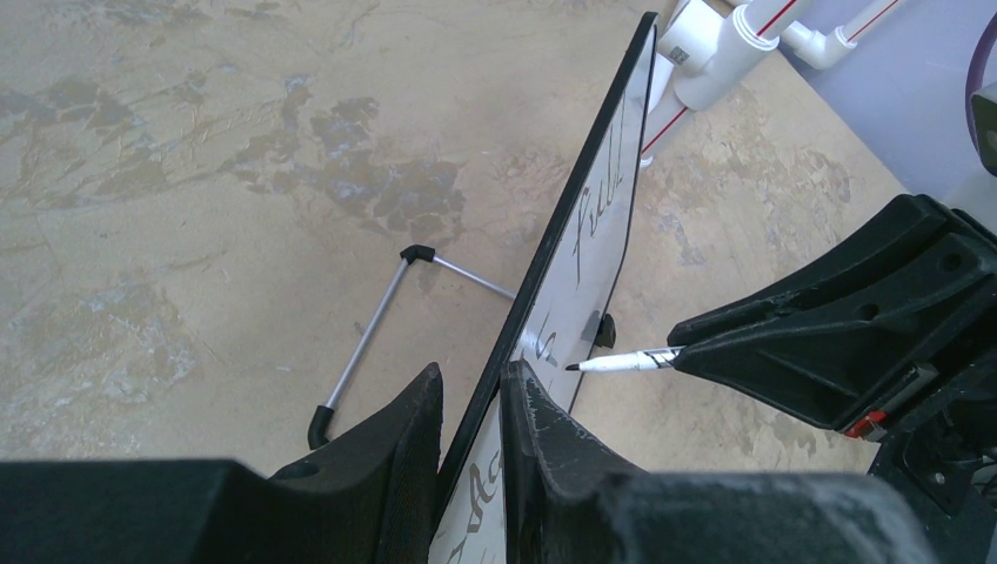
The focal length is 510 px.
1. do i go right to grab the marker?
yes
2. Robot, how far forward along the gripper's pointing direction is the thin metal leg @ (493, 287) from your fingertips? Use centimetres.
Approx. 17.6cm.
